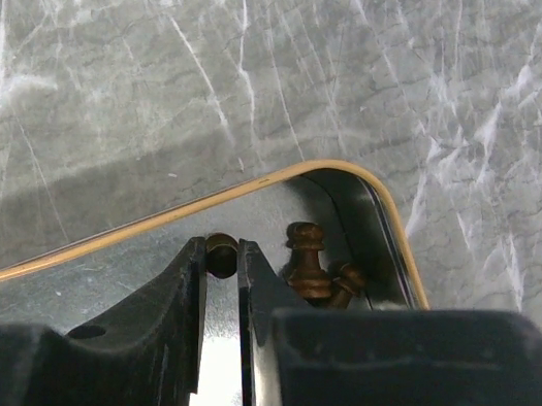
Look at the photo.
> what depth is point (290, 58) at
No need to be exact. Spell it out.
seven inches
> i need the depth for point (353, 46)
No need to be exact. Spell it out.
seven inches
> Compare the depth of point (105, 81) and point (530, 222); which is closer to the camera?
point (105, 81)
> Give me the range from the camera to point (474, 184). No need to be exact. Spell it out.
eight inches
> How far from the camera would you say point (237, 128) is? No need to be exact. Spell it out.
seven inches
> camera to point (447, 111) distance pls
No need to be exact. Spell it out.
eight inches
